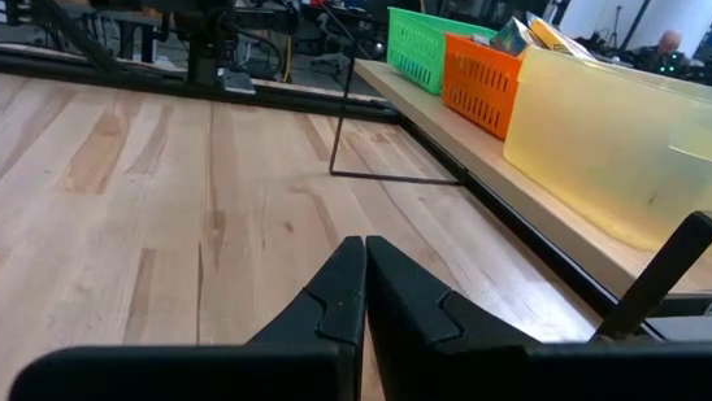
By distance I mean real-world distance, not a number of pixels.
Prompt: Report the point-to-point distance between point 535,153 and point 574,227.
Response: About 0.061 meters.

Prompt: Camera distance of point 443,101?
Response: It's roughly 0.380 meters from the lens.

Prompt: 0.4 meters — is point 565,164 closer than that to the camera? (Y/N)
Response: Y

Prompt: For this image, determine the depth of point 606,25.
Response: 3.984 meters from the camera.

